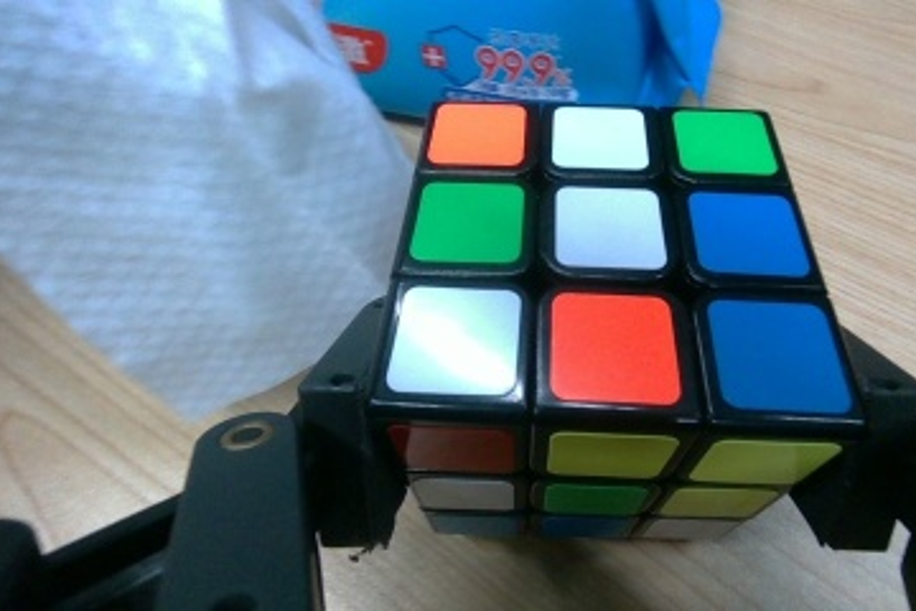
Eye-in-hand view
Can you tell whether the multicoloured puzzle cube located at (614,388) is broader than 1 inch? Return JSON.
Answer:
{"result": true}
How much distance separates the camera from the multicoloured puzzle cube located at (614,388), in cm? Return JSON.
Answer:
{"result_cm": 5.5}
